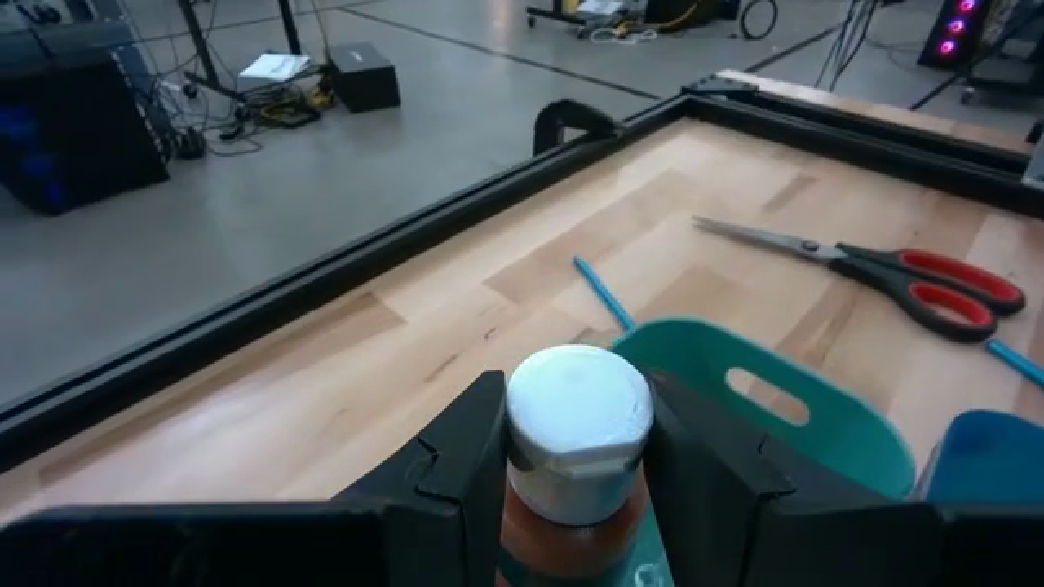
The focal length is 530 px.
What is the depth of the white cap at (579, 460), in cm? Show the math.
Actual size ≈ 3.6 cm
Edges: (579, 344), (579, 524)
Apparent size = 524 - 344 = 180 px
Distance from the camera = focal length * actual size / apparent size = 530 * 3.6 / 180 = 10.6 cm
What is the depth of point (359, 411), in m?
0.257
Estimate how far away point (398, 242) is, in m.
0.344
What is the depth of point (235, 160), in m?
2.416
